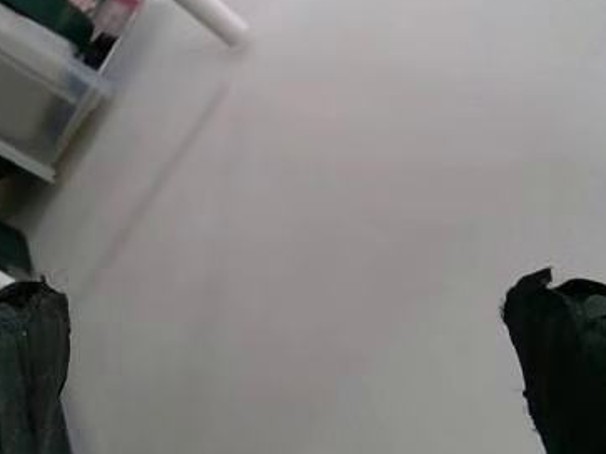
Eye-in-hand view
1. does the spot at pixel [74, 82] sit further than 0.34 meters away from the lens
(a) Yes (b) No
a
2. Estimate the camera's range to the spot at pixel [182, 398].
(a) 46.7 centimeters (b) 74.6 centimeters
a
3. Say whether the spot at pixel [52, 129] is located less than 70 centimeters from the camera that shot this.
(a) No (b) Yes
a
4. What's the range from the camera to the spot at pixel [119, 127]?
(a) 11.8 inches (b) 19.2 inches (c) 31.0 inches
c
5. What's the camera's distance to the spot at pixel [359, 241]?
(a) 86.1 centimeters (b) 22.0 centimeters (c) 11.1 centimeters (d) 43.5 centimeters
d
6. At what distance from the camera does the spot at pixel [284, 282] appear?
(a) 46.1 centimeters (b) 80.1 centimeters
a
